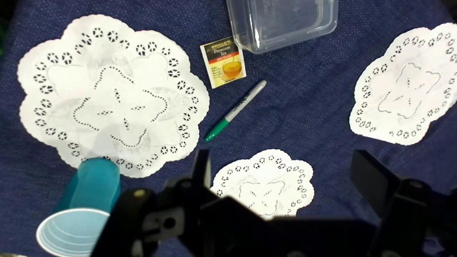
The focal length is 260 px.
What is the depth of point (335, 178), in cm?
57.0
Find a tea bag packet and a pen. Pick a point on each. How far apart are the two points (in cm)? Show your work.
Tea bag packet: at (221, 52), depth: about 36.3 cm
Pen: at (224, 121), depth: about 41.3 cm
Difference across the image: about 9.5 cm
Depth difference = 41.3 - 36.3 = 5.0 cm
Total distance = sqrt(difference across the image^2 + depth difference^2) = sqrt(9.5^2 + 5.0^2) = 10.7 cm
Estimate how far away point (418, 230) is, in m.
0.082
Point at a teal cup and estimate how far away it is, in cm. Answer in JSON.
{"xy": [69, 231], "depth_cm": 33.0}
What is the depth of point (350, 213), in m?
0.656
